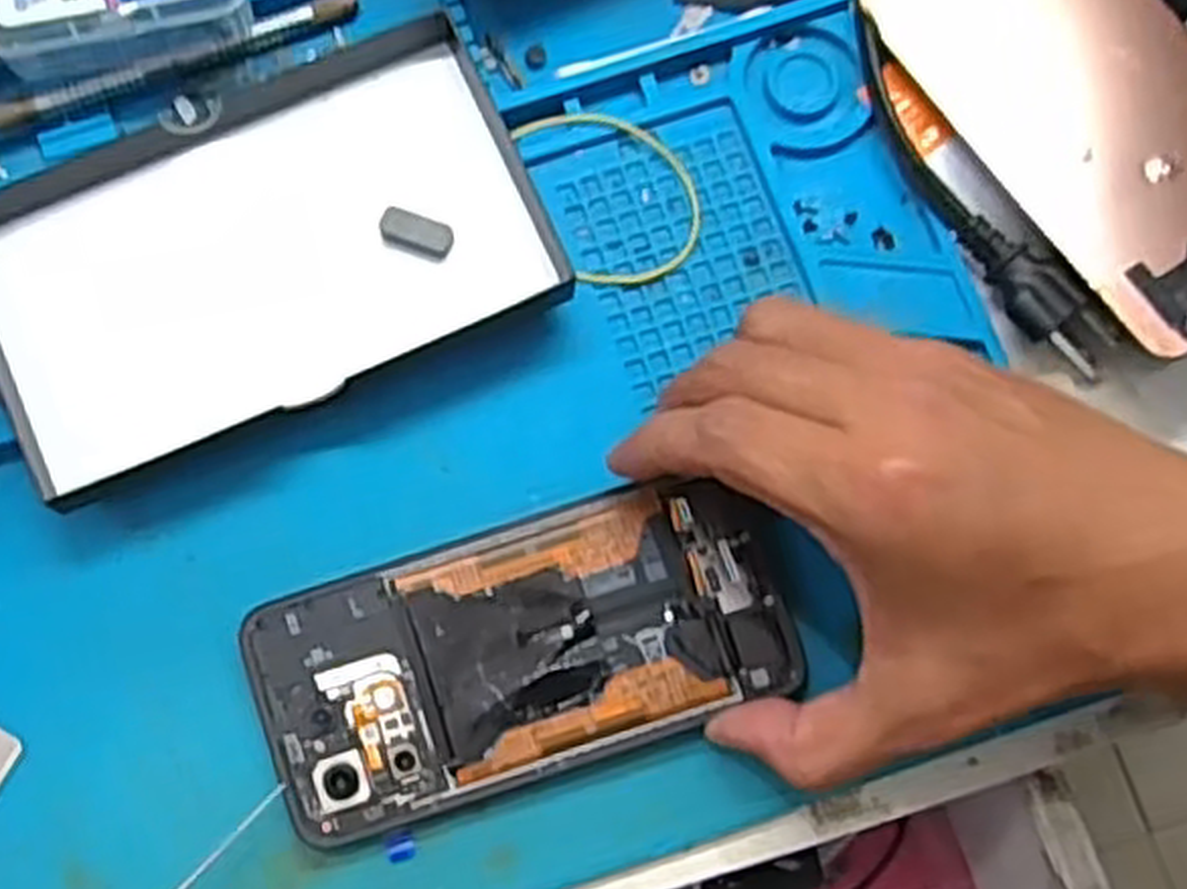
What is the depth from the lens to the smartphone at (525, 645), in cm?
35.5
